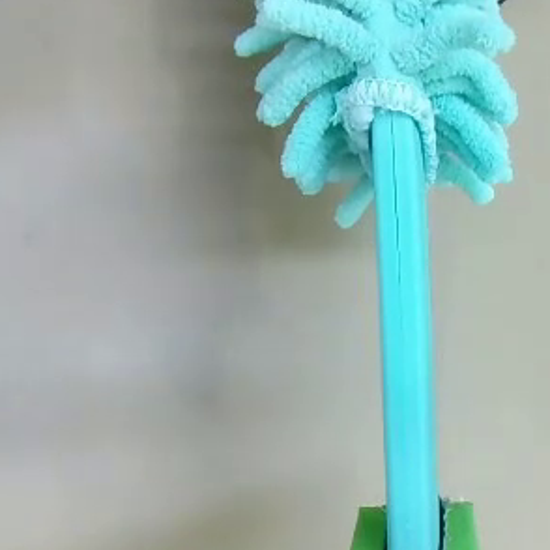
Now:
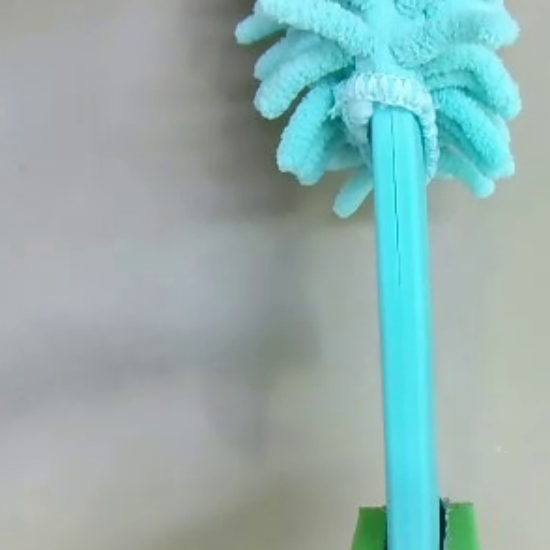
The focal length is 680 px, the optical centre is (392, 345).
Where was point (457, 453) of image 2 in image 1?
hidden
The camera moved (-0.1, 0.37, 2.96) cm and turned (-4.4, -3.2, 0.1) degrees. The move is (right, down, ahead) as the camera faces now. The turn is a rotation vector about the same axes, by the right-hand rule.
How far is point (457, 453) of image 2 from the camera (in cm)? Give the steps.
In image 1: hidden, so can't triangulate
Depth by eye ~ 24.5 cm
